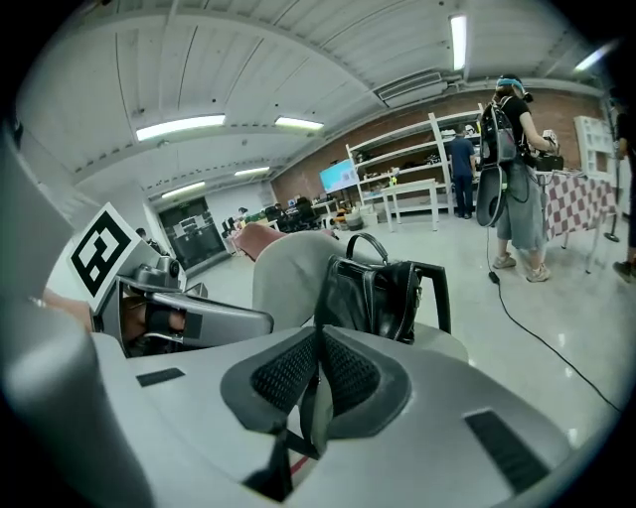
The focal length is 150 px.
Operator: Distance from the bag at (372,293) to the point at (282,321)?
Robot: 0.9 feet
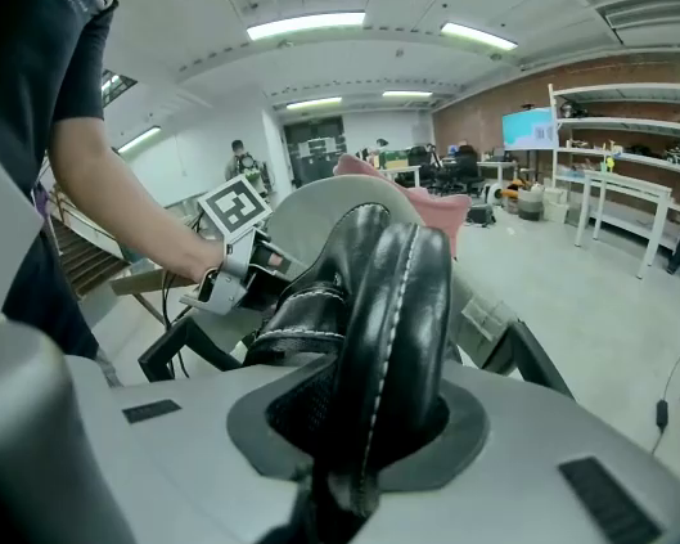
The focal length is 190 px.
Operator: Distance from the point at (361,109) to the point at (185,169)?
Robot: 16.2 feet
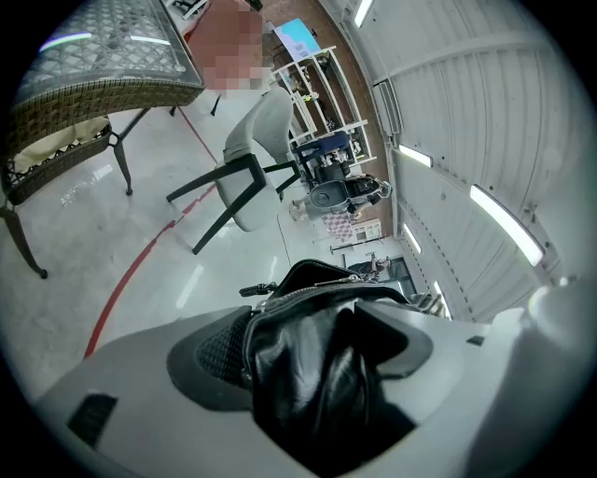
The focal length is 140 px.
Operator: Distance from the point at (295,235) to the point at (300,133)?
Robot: 10.6 feet
